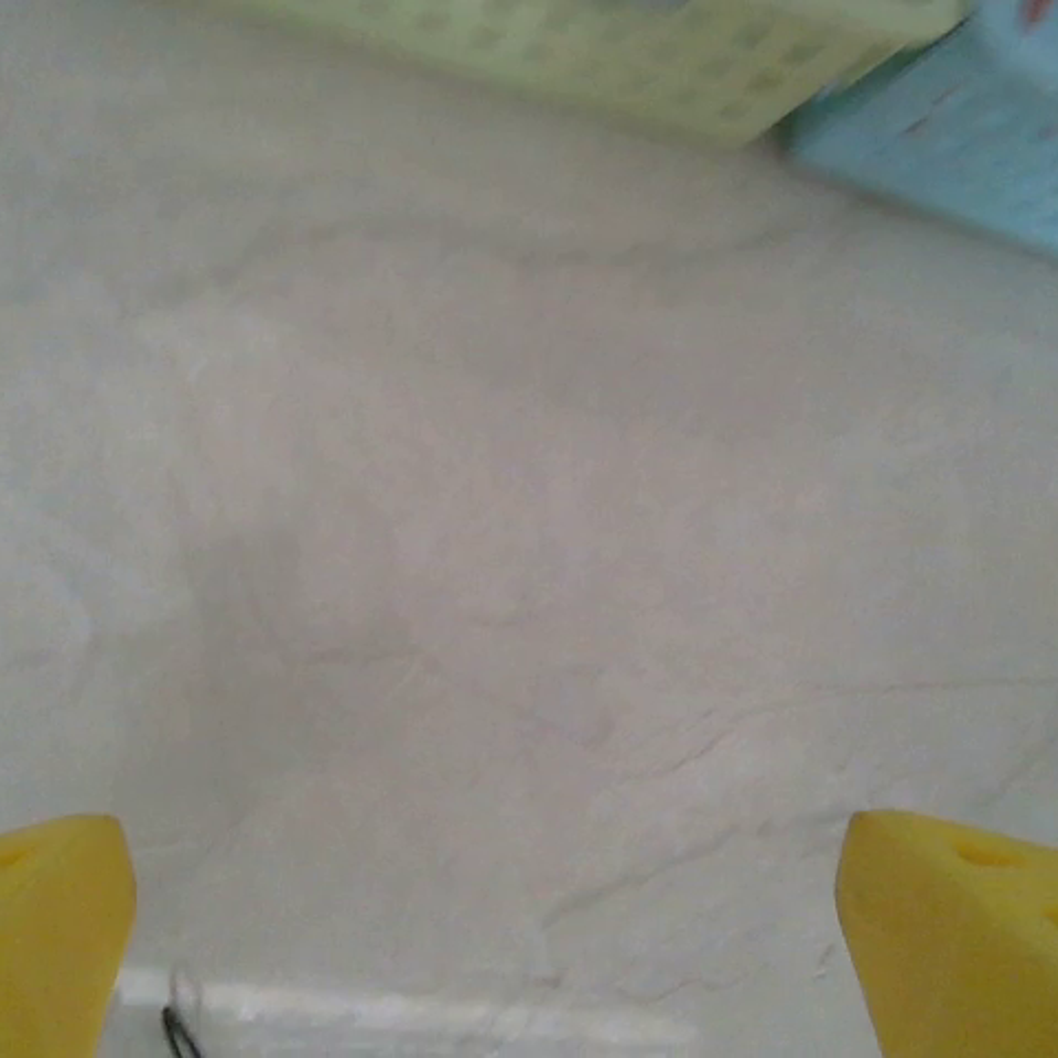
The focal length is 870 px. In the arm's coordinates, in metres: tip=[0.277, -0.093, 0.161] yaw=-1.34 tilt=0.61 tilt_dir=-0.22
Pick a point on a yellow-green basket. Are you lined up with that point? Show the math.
Yellow-green basket: pixel (702, 67)
Going straight down, the gripper lands at: (322, 709)
Gap right in the picture ≈ 0.090 m
Gap up in the picture ≈ 0.166 m
Picture right, in the arm's axes = (cos(yaw), sin(yaw)) = (cos(-1.34), sin(-1.34)) = (0.229, -0.973)
Picture up, in the arm's axes = (-sin(yaw), cos(yaw)) = (0.973, 0.229)
Move = gap right × picture right + gap up × picture up = 0.090 × (0.229, -0.973) + 0.166 × (0.973, 0.229) = (0.182, -0.050) m
New position = tip + move = (0.277, -0.093) + (0.182, -0.050) = (0.459, -0.143) m
Length of the move = √(0.182² + (-0.050)²) = 0.189 m
Lined up (within 0.02 m)? 0.189 ≥ 0.02, so no
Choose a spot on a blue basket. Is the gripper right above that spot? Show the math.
Blue basket: pixel (1034, 131)
Going straight down, the gripper lands at: (322, 709)
Gap right in the picture ≈ 0.177 m
Gap up in the picture ≈ 0.151 m
Picture right, in the arm's axes = (cos(yaw), sin(yaw)) = (cos(-1.34), sin(-1.34)) = (0.229, -0.973)
Picture up, in the arm's axes = (-sin(yaw), cos(yaw)) = (0.973, 0.229)
Move = gap right × picture right + gap up × picture up = 0.177 × (0.229, -0.973) + 0.151 × (0.973, 0.229) = (0.187, -0.138) m
New position = tip + move = (0.277, -0.093) + (0.187, -0.138) = (0.464, -0.231) m
Length of the move = √(0.187² + (-0.138)²) = 0.232 m
Lined up (within 0.02 m)? 0.232 ≥ 0.02, so no
